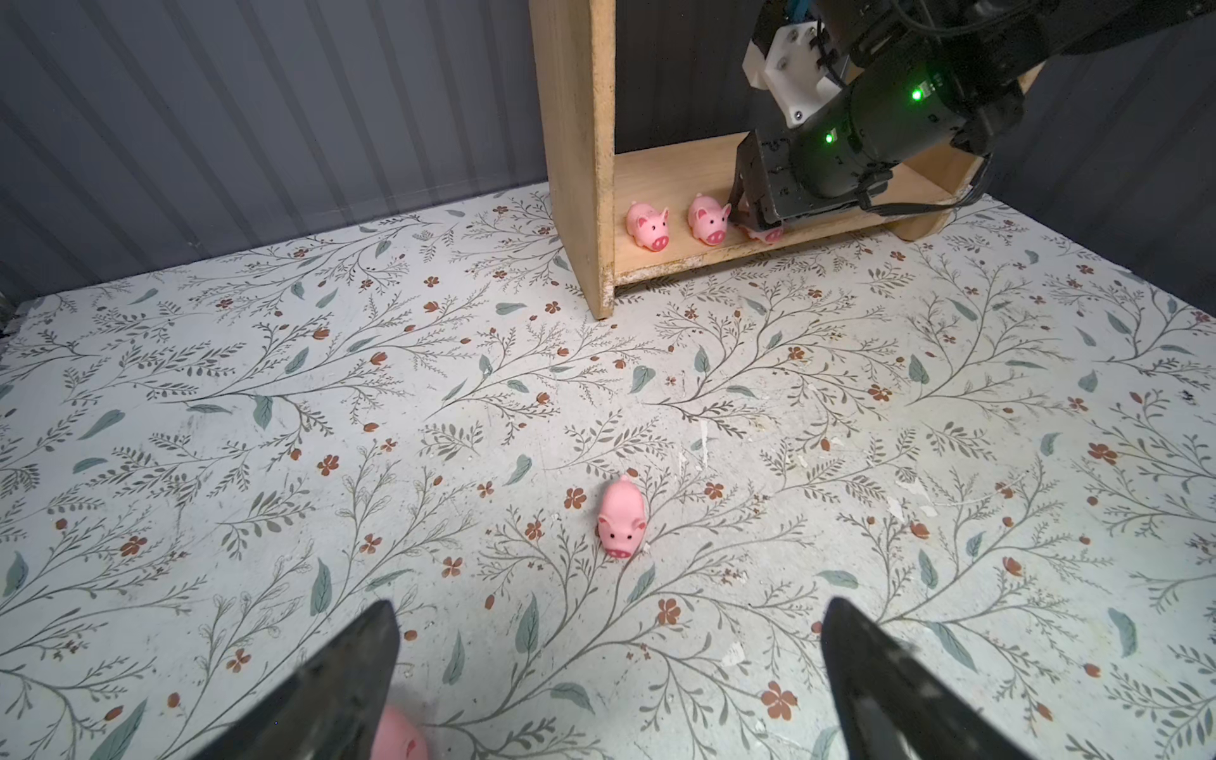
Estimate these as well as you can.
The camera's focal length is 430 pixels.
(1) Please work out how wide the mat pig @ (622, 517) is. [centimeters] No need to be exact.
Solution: Roughly 3cm.
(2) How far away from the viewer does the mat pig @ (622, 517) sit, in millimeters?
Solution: Roughly 285mm.
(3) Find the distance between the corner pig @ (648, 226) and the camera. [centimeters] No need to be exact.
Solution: Roughly 37cm.
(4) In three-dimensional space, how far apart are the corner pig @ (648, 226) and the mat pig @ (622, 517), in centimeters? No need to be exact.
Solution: Roughly 23cm.
